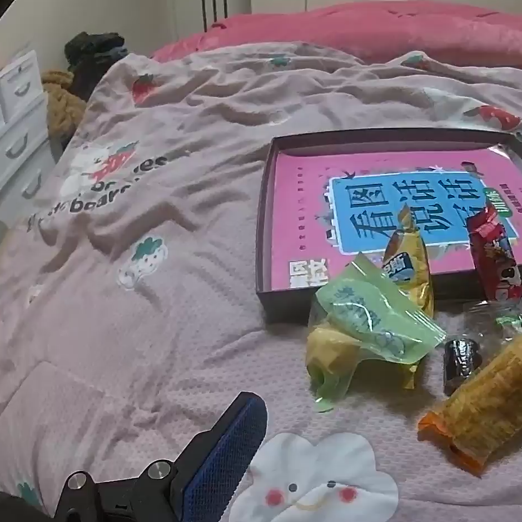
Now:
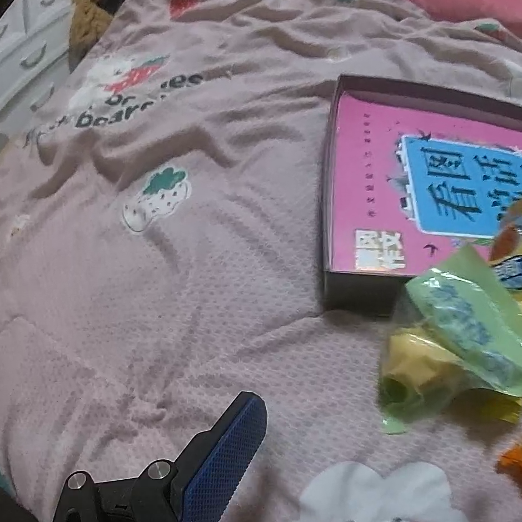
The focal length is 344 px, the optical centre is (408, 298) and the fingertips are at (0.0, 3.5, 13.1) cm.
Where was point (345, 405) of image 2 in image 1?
[285, 392]
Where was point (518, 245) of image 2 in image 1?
[400, 245]
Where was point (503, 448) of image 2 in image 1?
[421, 417]
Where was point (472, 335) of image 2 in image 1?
[365, 321]
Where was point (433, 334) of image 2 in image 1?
[335, 324]
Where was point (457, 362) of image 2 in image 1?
[354, 343]
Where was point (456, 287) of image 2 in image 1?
[353, 287]
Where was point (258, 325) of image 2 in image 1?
[219, 341]
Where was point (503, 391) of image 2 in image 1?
[396, 361]
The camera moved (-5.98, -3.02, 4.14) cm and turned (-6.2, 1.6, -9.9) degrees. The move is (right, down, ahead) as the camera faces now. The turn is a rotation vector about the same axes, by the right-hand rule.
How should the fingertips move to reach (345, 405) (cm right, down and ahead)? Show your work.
Same point in image 1: (285, 392)
Lens distortion: too large to triangulate
Depth by eye ~ 16.2 cm
Right of the camera ~ -3.1 cm
Down from the camera ~ 5.3 cm
Offset = (right, down, depth) - fingertips = (-3.1, 5.3, 16.2) - (0.0, 3.5, 13.1) = (-3.1, 1.8, 3.1) cm
Between the fingers? no
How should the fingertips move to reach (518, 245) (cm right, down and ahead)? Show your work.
Same point in image 1: (400, 245)
Lens distortion: small
Without the rotation = (400, 245) rotated by (6.2, -1.6, 9.9) degrees = (403, 205)
Parallax in x = 403 - 518 = -115 px
Pixels from centre = 403 - 408 = -5 px
Depth = (focal length * move right - pixels from centre * move ahead) / parallax = (344 * (-5.98) - (-5) * 4.14) / (-115) = (-2057.12 - (-20.7)) / (-115) = -2036.42 / (-115) = 17.7 cm
Right of the camera ~ 5.9 cm
Down from the camera ~ -2.8 cm
Offset = (right, down, depth) - fingertips = (5.9, -2.8, 17.7) - (0.0, 3.5, 13.1) = (5.9, -6.3, 4.6) cm
Between the fingers? no
